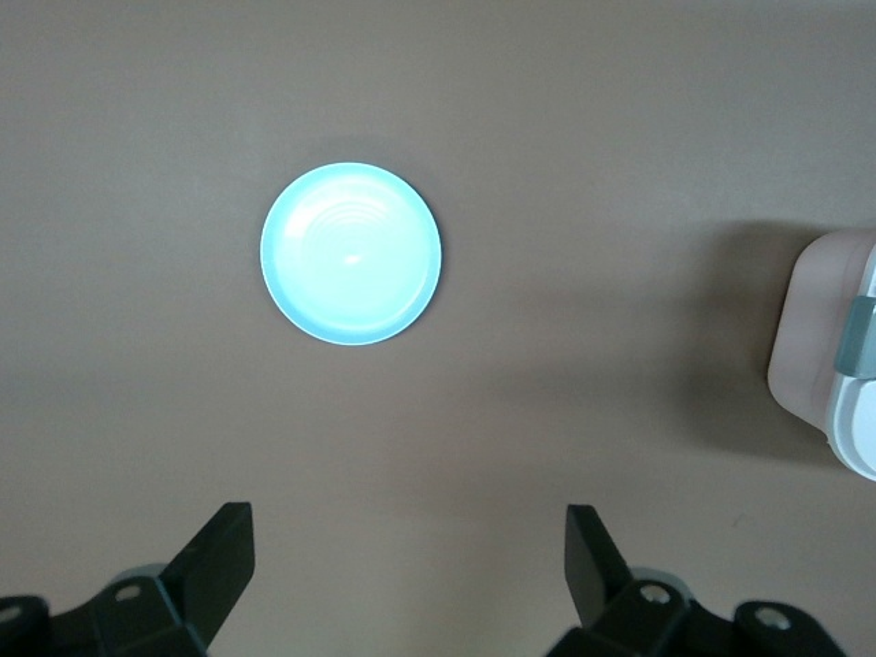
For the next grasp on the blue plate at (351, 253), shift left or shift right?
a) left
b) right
a
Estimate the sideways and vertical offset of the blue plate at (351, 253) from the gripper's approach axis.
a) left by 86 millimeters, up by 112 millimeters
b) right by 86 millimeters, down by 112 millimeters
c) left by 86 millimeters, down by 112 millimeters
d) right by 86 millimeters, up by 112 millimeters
a
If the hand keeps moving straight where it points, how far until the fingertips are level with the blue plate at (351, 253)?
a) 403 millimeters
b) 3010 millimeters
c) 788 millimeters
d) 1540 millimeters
a
